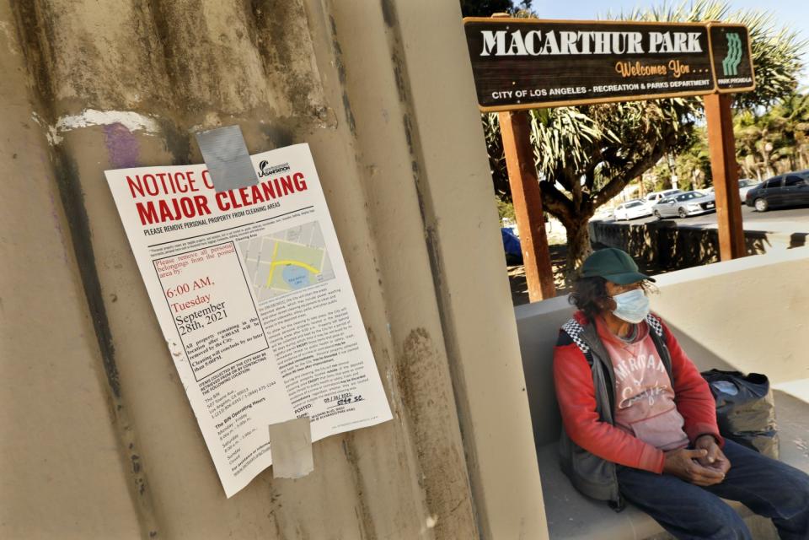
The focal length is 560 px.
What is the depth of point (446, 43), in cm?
132.1
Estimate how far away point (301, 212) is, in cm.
112.7
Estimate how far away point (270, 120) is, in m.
1.127
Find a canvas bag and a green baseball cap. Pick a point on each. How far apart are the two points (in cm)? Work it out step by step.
Canvas bag: pixel (745, 409), depth ≈ 198.9 cm
Green baseball cap: pixel (613, 267), depth ≈ 197.1 cm
Offset in the image plane ≈ 69.2 cm
Depth offset = 198.9 − 197.1 = 1.8 cm
Straight-line distance = √(offset in the image plane² + depth offset²) = √(69.2² + 1.8²) = 69.2 cm
